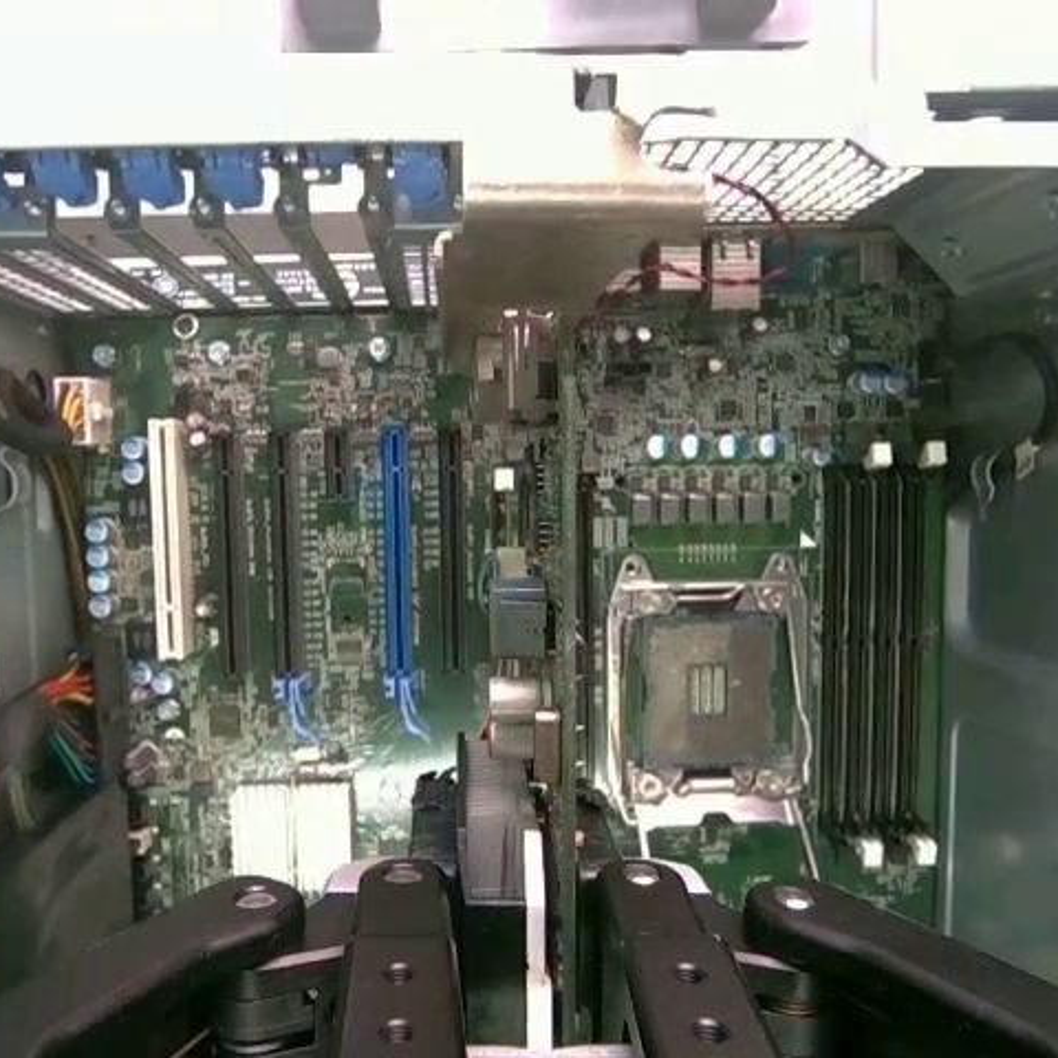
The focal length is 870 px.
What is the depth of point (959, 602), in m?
0.321
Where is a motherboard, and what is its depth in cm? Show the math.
Pixel: (693, 549)
Edge pixels: (89, 572), (935, 582)
Apparent size = sqrt((935 - 89)^2 + (582 - 572)^2) = 846 px
Actual size ≈ 31.5 cm
Depth = focal length * actual size / apparent size = 870 * 31.5 / 846 = 32.4 cm
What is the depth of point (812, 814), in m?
0.332
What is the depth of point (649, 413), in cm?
32.1
